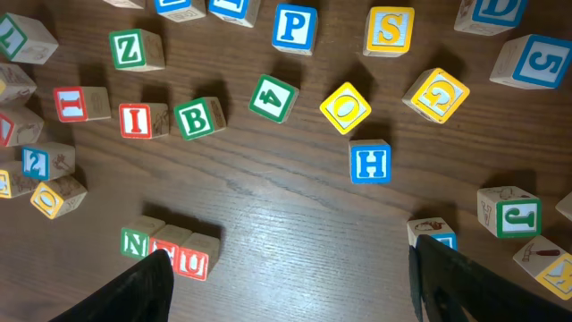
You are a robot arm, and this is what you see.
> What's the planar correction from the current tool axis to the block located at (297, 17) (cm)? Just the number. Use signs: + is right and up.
[0.9, 7.8]
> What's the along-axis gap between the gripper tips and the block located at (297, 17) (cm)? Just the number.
16.5
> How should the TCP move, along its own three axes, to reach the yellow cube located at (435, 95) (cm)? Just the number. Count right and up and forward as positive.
[10.9, 2.7, 13.8]
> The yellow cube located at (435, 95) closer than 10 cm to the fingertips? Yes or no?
No
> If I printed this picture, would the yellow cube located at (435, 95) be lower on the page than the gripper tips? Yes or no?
No
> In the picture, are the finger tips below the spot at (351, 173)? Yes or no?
Yes
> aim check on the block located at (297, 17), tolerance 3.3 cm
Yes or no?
No
